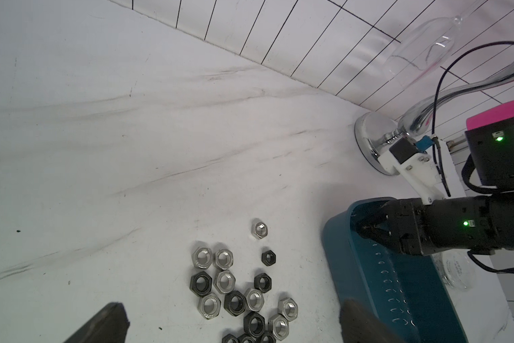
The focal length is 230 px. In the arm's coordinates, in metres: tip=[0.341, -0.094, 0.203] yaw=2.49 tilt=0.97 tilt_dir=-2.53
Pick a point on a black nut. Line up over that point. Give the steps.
Black nut: at (200, 276)
Spot straight below the gripper: (157, 299)
Gap right in the picture ≈ 0.046 m
Gap up in the picture ≈ 0.022 m
Picture right, in the arm's axes = (cos(yaw), sin(yaw)) = (cos(2.49), sin(2.49)) = (-0.795, 0.606)
Picture up, in the arm's axes = (-sin(yaw), cos(yaw)) = (-0.606, -0.795)
Move = gap right × picture right + gap up × picture up = 0.046 × (-0.795, 0.606) + 0.022 × (-0.606, -0.795) = (-0.050, 0.010) m
Target = tip + move = (0.341, -0.094) + (-0.050, 0.010) = (0.291, -0.084) m
Length of the move = √((-0.050)² + 0.010²) = 0.051 m
Lined up before moving (within 0.02 m)? 0.051 ≥ 0.02, so no
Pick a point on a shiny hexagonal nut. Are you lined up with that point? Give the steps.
Shiny hexagonal nut: at (287, 307)
Spot straight below the gripper: (157, 299)
Gap right in the picture ≈ 0.170 m
Gap up in the picture ≈ -0.011 m
Picture right, in the arm's axes = (cos(yaw), sin(yaw)) = (cos(2.49), sin(2.49)) = (-0.795, 0.606)
Picture up, in the arm's axes = (-sin(yaw), cos(yaw)) = (-0.606, -0.795)
Move = gap right × picture right + gap up × picture up = 0.170 × (-0.795, 0.606) + (-0.011) × (-0.606, -0.795) = (-0.128, 0.112) m
Target = tip + move = (0.341, -0.094) + (-0.128, 0.112) = (0.213, 0.018) m
Length of the move = √((-0.128)² + 0.112²) = 0.170 m
Lined up (within 0.02 m)? 0.170 ≥ 0.02, so no
